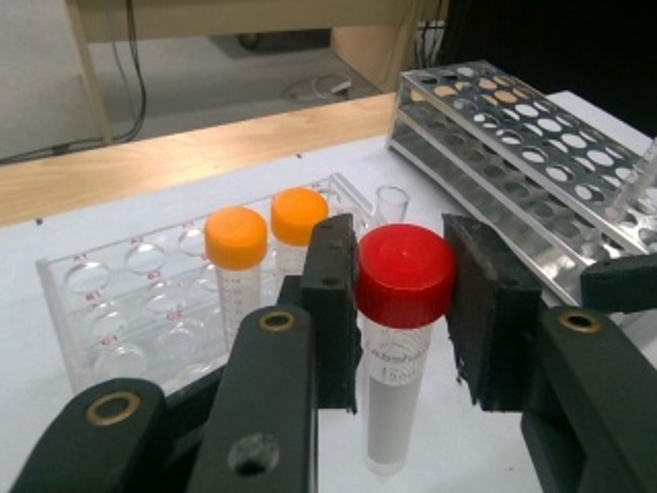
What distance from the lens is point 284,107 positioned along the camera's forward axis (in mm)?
1857

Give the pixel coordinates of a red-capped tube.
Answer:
(403,319)

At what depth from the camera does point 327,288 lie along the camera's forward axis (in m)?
0.077

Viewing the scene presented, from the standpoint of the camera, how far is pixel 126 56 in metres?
1.986

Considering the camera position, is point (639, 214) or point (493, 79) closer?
point (639, 214)

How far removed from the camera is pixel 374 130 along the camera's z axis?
1.576ft

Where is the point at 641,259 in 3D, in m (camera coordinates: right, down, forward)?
(0.130, 0.006, 0.177)

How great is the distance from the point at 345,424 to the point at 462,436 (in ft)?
0.205

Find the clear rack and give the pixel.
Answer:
[138, 313]

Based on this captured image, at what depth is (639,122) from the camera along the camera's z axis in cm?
100.1

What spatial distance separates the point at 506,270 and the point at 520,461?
0.626ft

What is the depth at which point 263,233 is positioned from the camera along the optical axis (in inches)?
5.95

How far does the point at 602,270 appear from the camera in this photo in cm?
18.1

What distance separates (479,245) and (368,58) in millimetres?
2133

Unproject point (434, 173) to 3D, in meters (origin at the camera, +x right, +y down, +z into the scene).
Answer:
(0.089, -0.061, 0.370)

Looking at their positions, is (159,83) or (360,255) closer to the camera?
(360,255)

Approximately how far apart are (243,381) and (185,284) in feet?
0.479

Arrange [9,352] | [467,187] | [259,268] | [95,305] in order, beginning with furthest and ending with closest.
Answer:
[467,187] → [9,352] → [95,305] → [259,268]

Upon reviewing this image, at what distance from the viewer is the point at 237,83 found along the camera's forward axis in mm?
1971
